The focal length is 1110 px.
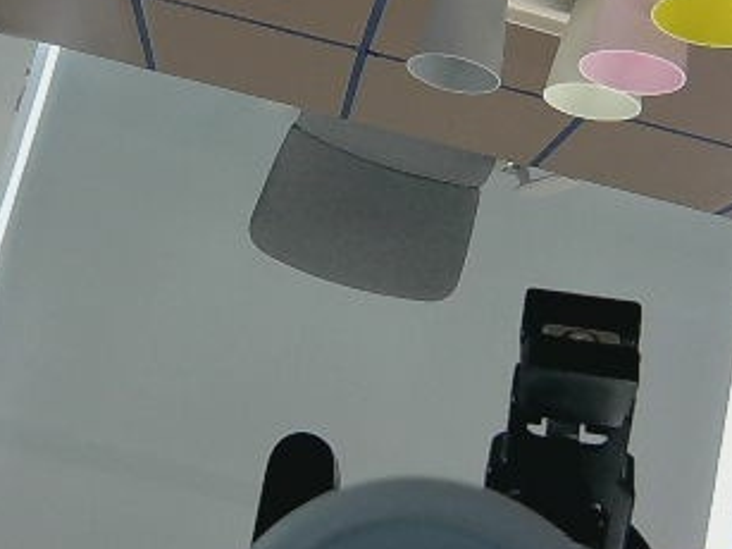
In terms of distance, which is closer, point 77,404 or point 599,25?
point 599,25

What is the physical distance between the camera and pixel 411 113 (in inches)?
49.70

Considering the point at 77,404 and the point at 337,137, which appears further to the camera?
the point at 77,404

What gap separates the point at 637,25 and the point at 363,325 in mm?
1792

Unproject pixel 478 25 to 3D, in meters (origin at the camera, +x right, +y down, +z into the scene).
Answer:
(0.087, -0.195, 0.862)

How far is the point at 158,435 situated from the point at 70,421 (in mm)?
196

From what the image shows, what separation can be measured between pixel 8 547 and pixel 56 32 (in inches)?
58.51

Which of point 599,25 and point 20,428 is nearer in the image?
point 599,25

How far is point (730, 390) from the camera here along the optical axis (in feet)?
8.595

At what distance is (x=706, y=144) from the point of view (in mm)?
1157

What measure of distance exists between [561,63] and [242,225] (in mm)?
1712

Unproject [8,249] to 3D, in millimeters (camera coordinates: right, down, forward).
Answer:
(-800, -56, 2458)

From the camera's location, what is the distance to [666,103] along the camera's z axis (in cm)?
107.2

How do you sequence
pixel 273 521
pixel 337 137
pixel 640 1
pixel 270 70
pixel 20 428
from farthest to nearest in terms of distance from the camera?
pixel 20 428
pixel 337 137
pixel 270 70
pixel 640 1
pixel 273 521

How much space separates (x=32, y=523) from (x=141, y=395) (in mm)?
359

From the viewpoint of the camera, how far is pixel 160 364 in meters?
2.476

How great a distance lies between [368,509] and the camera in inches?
5.73

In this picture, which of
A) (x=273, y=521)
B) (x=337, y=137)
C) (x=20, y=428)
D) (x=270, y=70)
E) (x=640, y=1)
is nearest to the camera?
(x=273, y=521)

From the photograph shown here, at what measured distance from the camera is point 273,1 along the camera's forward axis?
104.3 cm

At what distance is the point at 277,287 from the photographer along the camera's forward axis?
2.520 meters

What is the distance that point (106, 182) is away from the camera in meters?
2.497

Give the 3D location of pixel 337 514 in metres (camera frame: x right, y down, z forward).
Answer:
(-0.004, 0.031, 0.145)

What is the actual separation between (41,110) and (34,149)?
0.294 feet
